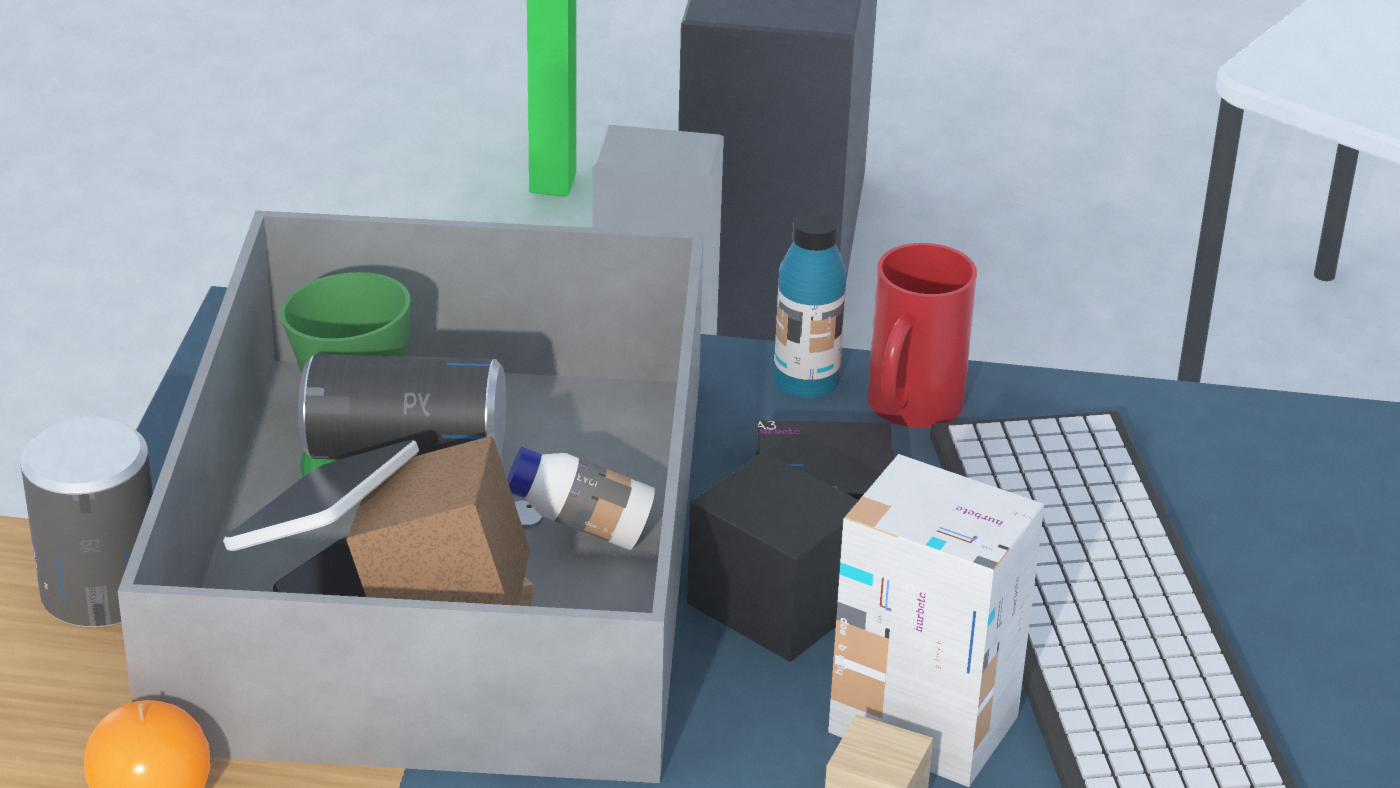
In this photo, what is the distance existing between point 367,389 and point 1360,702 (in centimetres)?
63.1

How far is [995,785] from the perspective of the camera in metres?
1.558

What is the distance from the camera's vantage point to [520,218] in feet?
12.063

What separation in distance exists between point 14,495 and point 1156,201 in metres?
1.594

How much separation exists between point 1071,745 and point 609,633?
11.14 inches

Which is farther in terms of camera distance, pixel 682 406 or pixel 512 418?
pixel 512 418

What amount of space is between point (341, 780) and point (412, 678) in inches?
3.19

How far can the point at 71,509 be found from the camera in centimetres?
159.0

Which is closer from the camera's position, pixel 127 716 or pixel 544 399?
pixel 127 716

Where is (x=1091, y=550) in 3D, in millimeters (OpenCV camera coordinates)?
(246, 98, 1709)

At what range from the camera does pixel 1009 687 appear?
1.567 m

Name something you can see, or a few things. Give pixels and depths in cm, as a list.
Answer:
- can [398,403]: 167.7 cm

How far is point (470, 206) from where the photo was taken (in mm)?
3699

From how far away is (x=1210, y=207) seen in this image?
318.4cm

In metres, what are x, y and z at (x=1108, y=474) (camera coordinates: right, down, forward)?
(0.267, 0.053, 1.774)

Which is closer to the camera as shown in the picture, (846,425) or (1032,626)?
(1032,626)

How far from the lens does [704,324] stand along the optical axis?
10.127 ft

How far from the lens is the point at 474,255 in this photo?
1.819 m
